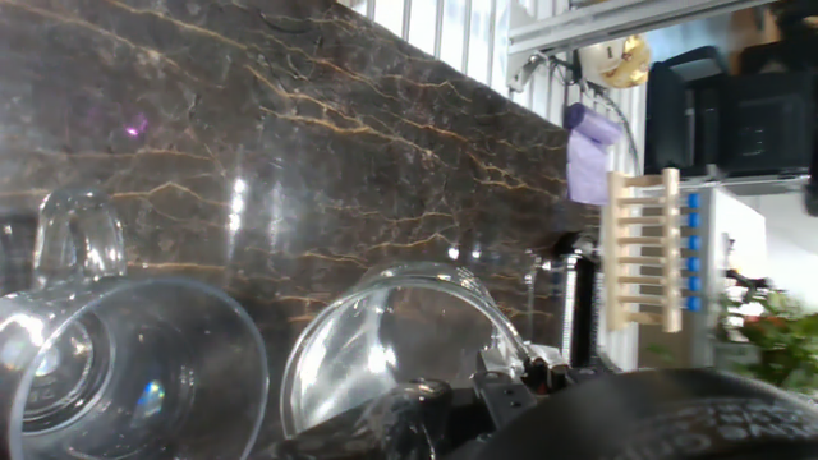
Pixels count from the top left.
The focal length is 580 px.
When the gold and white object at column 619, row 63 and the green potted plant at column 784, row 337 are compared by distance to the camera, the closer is the gold and white object.
